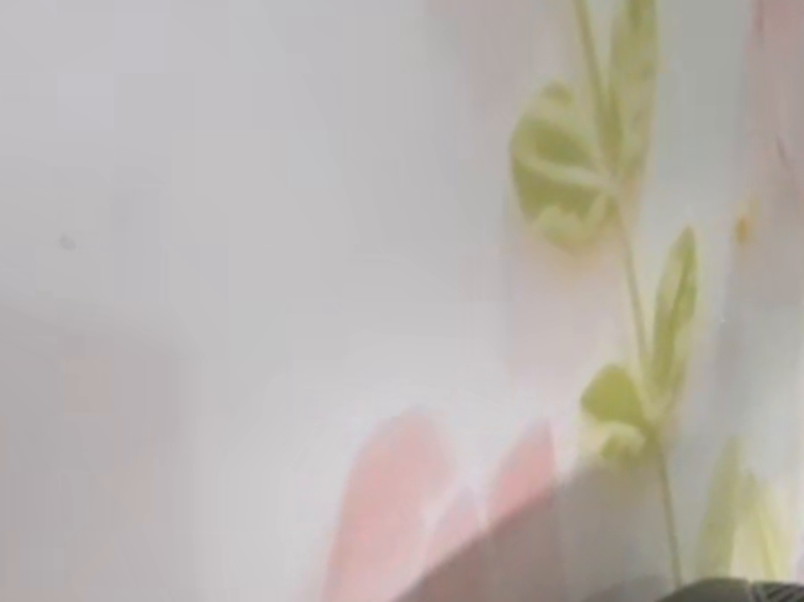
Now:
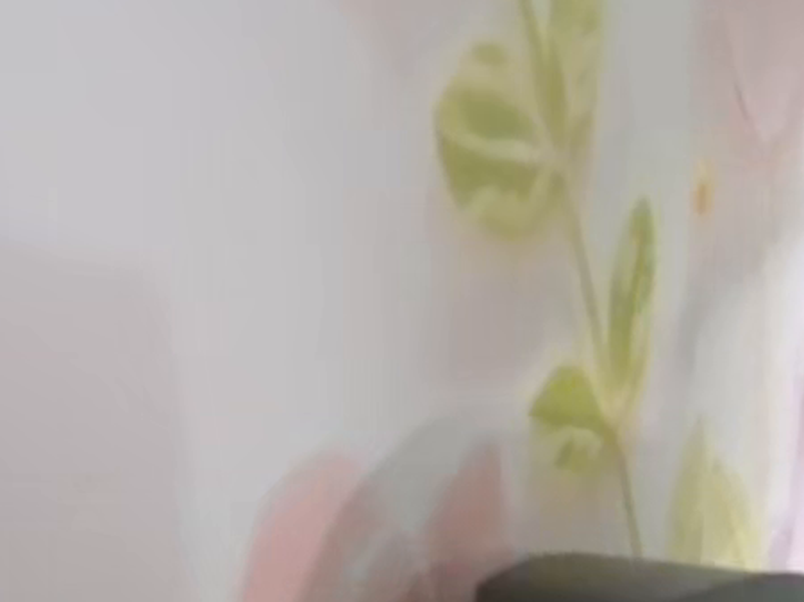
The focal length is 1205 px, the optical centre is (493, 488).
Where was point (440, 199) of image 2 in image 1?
[511, 213]
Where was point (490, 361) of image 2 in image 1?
[549, 355]
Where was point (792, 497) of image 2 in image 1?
out of view
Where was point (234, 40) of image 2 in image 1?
[356, 70]
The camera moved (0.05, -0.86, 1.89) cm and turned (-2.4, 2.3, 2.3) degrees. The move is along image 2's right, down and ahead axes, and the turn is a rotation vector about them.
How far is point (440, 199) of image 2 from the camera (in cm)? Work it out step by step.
Same point in image 1: (511, 213)
Lens distortion: small, but non-square pixels can throw off triangulation
Depth ≈ 11.0 cm
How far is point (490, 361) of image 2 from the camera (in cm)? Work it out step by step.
Same point in image 1: (549, 355)
Lens distortion: small
Without the rotation = (549, 355) rotated by (2.4, -2.3, -2.3) degrees = (494, 303)
Disparity in y = 303 - 361 = -58 px
Pixels from centre = 303 - 488 = -185 px
Depth = (focal length · move down - pixels from centre · move ahead) / disparity = (1205 · (-0.86) - (-185) · 1.89) / (-58) = (-1036.3 - (-349.65)) / (-58) = -686.65 / (-58) = 11.8 cm
